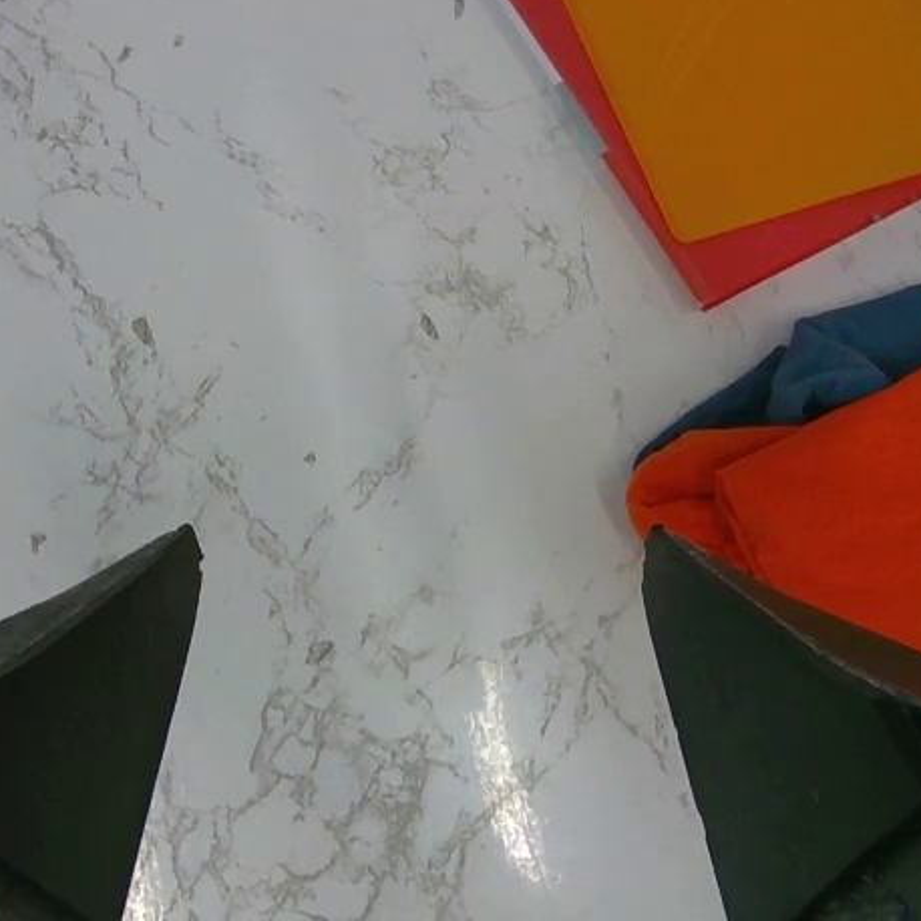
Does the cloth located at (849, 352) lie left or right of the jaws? Right
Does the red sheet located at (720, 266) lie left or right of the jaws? Right
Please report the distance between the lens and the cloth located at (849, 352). 0.318m
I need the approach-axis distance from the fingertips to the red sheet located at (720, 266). 0.208m
